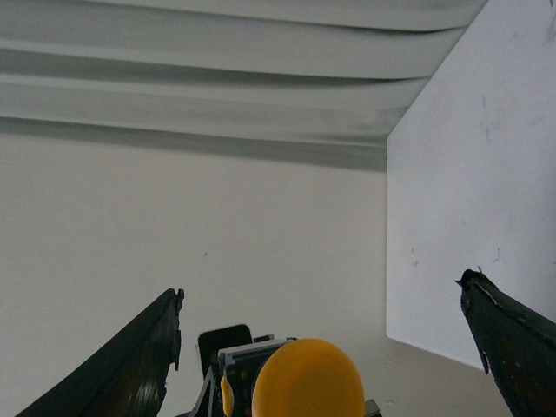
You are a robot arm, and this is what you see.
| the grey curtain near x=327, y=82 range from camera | 61 centimetres |
